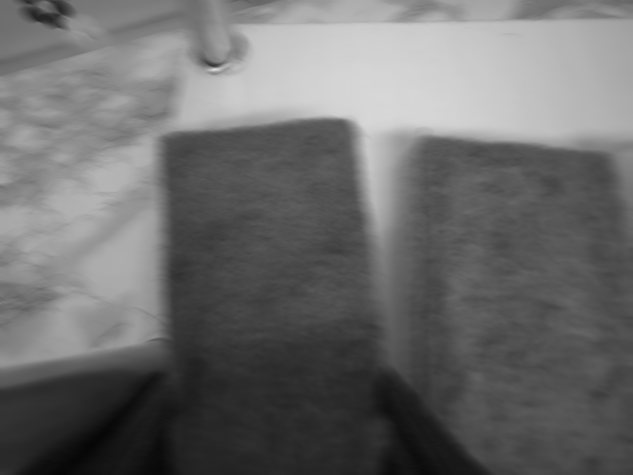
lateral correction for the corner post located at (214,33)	31 millimeters to the left
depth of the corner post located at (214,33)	137 millimeters
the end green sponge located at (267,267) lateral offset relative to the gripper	2 millimeters to the left
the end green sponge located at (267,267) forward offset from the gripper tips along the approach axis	10 millimeters
